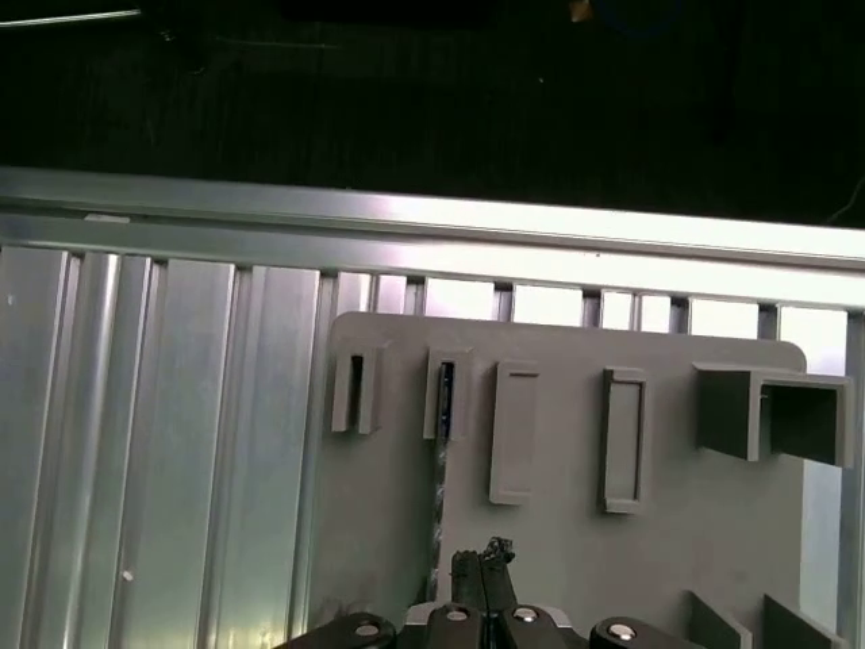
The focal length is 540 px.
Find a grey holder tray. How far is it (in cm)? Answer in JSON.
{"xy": [629, 456], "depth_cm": 22.2}
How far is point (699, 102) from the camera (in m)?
1.055
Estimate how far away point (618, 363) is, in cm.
23.2
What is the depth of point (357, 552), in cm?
23.1
